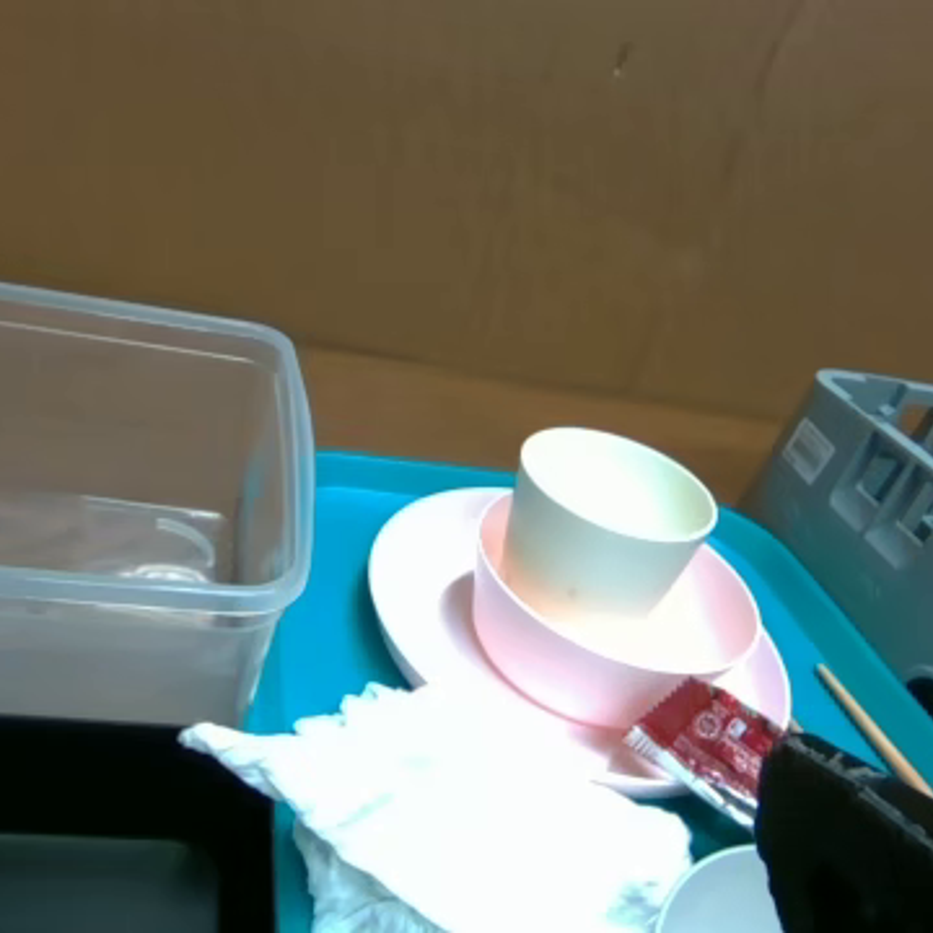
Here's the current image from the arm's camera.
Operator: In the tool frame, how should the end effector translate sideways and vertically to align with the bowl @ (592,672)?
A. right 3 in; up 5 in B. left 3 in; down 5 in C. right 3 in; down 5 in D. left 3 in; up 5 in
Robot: C
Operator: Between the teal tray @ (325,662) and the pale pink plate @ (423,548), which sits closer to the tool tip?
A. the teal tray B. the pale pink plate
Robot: A
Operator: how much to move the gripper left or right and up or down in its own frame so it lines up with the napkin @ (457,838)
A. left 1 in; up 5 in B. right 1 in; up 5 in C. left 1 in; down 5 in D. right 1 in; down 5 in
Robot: D
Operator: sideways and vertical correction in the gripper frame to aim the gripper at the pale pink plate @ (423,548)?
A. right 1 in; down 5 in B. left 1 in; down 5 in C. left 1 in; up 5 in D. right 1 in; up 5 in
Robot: A
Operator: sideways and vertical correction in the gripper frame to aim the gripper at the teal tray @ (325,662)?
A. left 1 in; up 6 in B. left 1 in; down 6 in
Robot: B
